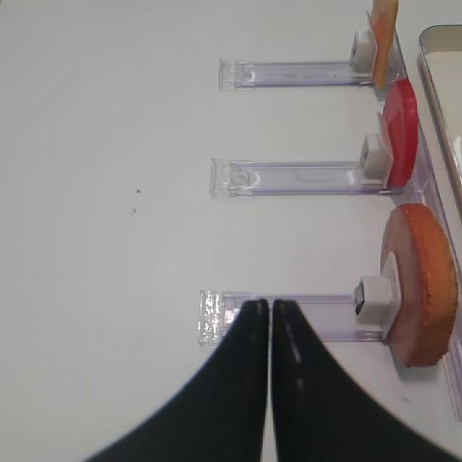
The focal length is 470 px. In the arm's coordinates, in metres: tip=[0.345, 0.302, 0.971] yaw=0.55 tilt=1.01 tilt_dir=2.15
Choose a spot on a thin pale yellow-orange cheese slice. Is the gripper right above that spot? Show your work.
Thin pale yellow-orange cheese slice: pixel (383, 29)
Where the gripper would land: (284, 453)
Gap right in the image ≈ 0.098 m
Gap up in the image ≈ 0.322 m
Image right, in the arm's axes = (cos(yaw), sin(yaw)) = (cos(0.55), sin(0.55)) = (0.853, 0.523)
Image up, in the arm's axes = (-sin(yaw), cos(yaw)) = (-0.523, 0.853)
Move = gap right · image right + gap up · image up = 0.098 · (0.853, 0.523) + 0.322 · (-0.523, 0.853) = (-0.085, 0.326) m
Target = tip + move = (0.345, 0.302) + (-0.085, 0.326) = (0.260, 0.628) m
Distance to move = √((-0.085)² + 0.326²) = 0.337 m
Lined up (within 0.02 m)? 0.337 ≥ 0.02, so no
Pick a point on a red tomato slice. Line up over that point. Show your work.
Red tomato slice: pixel (399, 130)
Where the gripper would land: (284, 453)
Gap right in the image ≈ 0.091 m
Gap up in the image ≈ 0.201 m
Image right, in the arm's axes = (cos(yaw), sin(yaw)) = (cos(0.55), sin(0.55)) = (0.853, 0.523)
Image up, in the arm's axes = (-sin(yaw), cos(yaw)) = (-0.523, 0.853)
Move = gap right · image right + gap up · image up = 0.091 · (0.853, 0.523) + 0.201 · (-0.523, 0.853) = (-0.028, 0.219) m
Target = tip + move = (0.345, 0.302) + (-0.028, 0.219) = (0.317, 0.521) m
Distance to move = √((-0.028)² + 0.219²) = 0.221 m
Lined up to begin with (within 0.02 m)? 0.221 ≥ 0.02, so no
